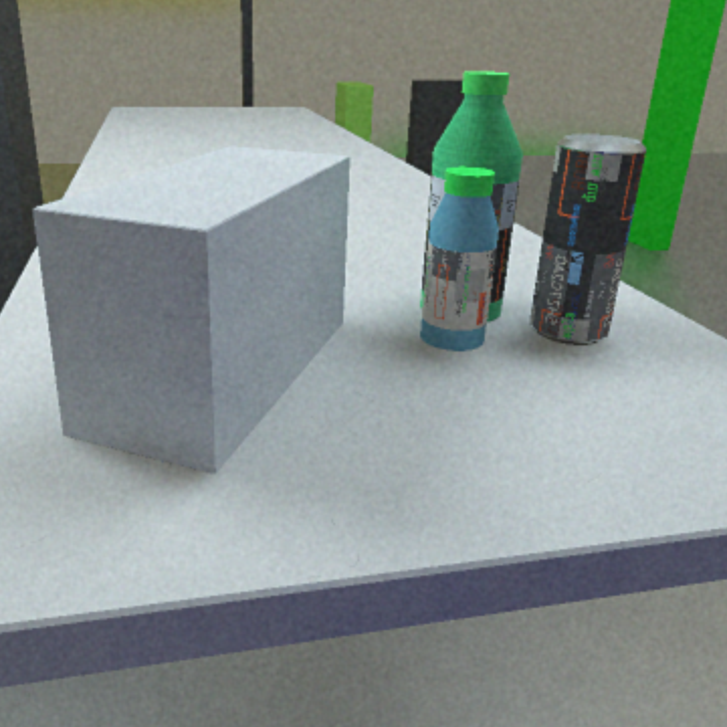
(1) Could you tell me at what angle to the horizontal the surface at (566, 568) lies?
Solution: Around 90 degrees.
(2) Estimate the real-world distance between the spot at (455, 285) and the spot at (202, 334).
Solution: Around 8 inches.
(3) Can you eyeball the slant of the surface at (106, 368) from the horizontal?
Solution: Around 90 degrees.
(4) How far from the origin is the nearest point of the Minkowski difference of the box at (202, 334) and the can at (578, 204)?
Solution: Around 5 inches.
